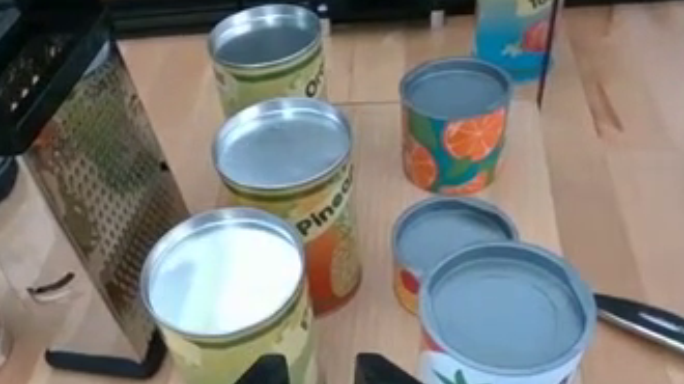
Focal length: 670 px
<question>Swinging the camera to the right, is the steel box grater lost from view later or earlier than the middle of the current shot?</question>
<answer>Earlier</answer>
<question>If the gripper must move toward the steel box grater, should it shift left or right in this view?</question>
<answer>Left</answer>
